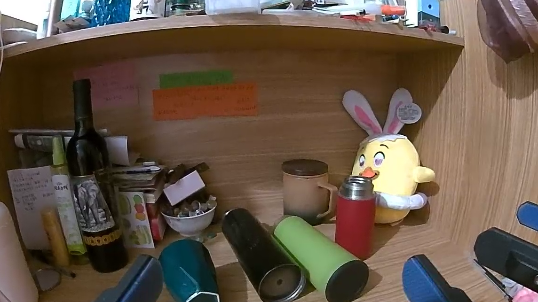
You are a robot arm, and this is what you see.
If you swept your eyes up from the bottom edge of the picture, which of the red flask or the teal hexagonal cup would you come to first? -> the teal hexagonal cup
When the teal hexagonal cup is pulled away from the wine bottle seen at (93, 182), which side of the teal hexagonal cup goes last, right or left? -> left
Sweeping across the picture rightward, which of the red flask or the black tumbler seen at (260, 255) gets touched first? -> the black tumbler
Reading the scene right to left like a line of text, which comes first, the red flask or the wine bottle seen at (93, 182)? -> the red flask
Moving at the same steady speed straight from the camera, which could the gripper reach last, the lidded mug or the teal hexagonal cup? -> the lidded mug
To get the black tumbler seen at (260, 255) sliding toward the yellow plush chick, which side of it do I hit, right or left, camera view? -> left
